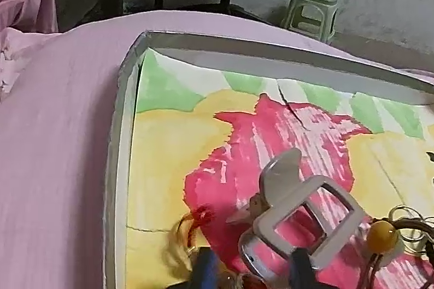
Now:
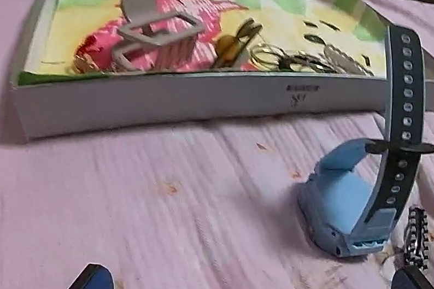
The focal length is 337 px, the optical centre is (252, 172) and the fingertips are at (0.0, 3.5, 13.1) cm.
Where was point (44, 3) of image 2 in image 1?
[123, 111]
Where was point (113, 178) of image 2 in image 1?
out of view
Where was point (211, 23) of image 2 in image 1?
[340, 163]
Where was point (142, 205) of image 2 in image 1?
out of view
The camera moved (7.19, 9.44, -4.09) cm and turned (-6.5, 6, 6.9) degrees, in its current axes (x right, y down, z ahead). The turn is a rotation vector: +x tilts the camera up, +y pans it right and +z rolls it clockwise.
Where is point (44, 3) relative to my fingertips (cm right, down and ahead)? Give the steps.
Same point in image 1: (123, 111)
Lens distortion: too large to triangulate
Estimated depth: about 21.3 cm
Right of the camera: about -17.2 cm
Down from the camera: about -14.0 cm
Offset = (right, down, depth) - fingertips = (-17.2, -14.0, 21.3) - (0.0, 3.5, 13.1) = (-17.2, -17.5, 8.2) cm
Would the fingertips close on that exact spot? no
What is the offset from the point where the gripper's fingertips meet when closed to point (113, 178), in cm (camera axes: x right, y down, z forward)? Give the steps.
Same point in image 1: out of view, so can't triangulate
Estimated depth: about 15.1 cm
Right of the camera: about -6.6 cm
Down from the camera: about 0.3 cm
Offset = (right, down, depth) - fingertips = (-6.6, 0.3, 15.1) - (0.0, 3.5, 13.1) = (-6.6, -3.2, 2.0) cm
Would the fingertips close on that exact spot? no
